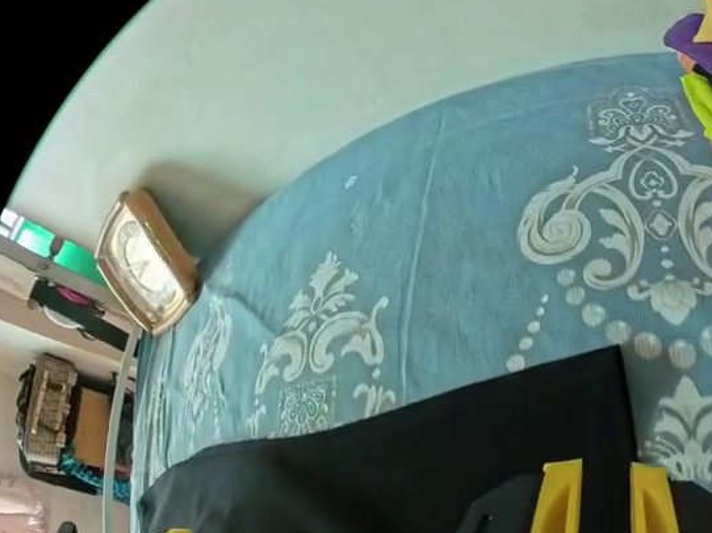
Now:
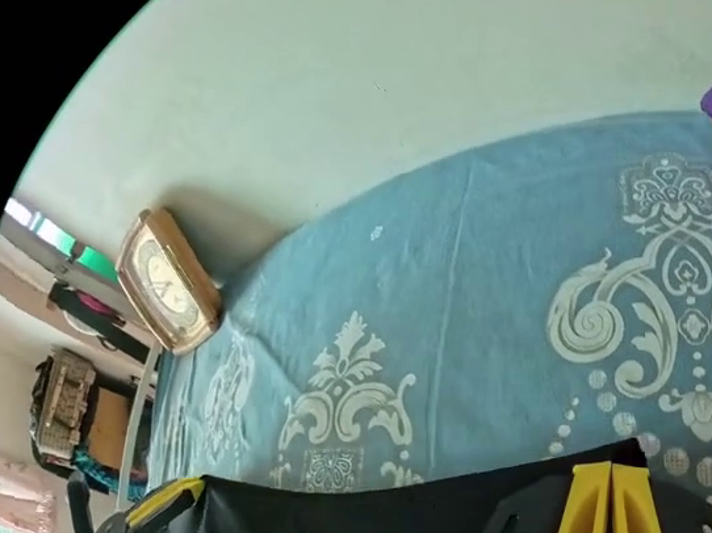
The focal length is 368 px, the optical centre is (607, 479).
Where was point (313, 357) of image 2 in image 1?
[288, 302]
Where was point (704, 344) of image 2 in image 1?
[671, 239]
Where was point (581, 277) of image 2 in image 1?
[549, 192]
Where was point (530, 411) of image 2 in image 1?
[500, 313]
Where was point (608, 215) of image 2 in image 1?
[576, 140]
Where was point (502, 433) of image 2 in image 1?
[472, 337]
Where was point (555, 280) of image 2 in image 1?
[524, 196]
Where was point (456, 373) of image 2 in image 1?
[427, 289]
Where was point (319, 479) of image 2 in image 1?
[294, 415]
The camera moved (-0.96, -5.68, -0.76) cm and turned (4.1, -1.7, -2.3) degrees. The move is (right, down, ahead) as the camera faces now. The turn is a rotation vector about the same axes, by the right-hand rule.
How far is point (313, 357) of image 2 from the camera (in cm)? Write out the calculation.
Match in image 1: (288, 302)
Lens distortion: too large to triangulate
Estimated depth ≈ 34.1 cm
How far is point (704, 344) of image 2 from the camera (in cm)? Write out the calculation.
Match in image 1: (671, 239)
Lens distortion: too large to triangulate
Estimated depth ≈ 25.0 cm
